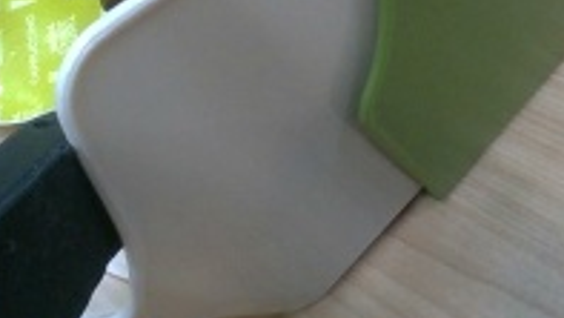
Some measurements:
Query: Along the viewing direction, how far away is the spot at (x=473, y=87) in cm? A rough figure will do. Write numbers in words.
Result: Sixteen centimetres.
Query: Which sits in front relative to the camera, the spot at (x=239, y=87) or the spot at (x=465, y=242)?
Result: The spot at (x=239, y=87).
Query: What distance separates the spot at (x=313, y=32) from the camera in cm? A rough figure will do. Write numbers in words.
Result: Nine centimetres.
Query: Depth to the spot at (x=118, y=193), please. Answer in cm. A rough figure will do. Write numbers in words.
Result: Eight centimetres.
Query: So how far is the spot at (x=473, y=87) from the spot at (x=118, y=193) in cm? A rough figure will do. Write numbers in words.
Result: Ten centimetres.
Query: What's the distance from my viewpoint to the spot at (x=104, y=107) in cm? A rough figure will do. Write numbers in words.
Result: Seven centimetres.
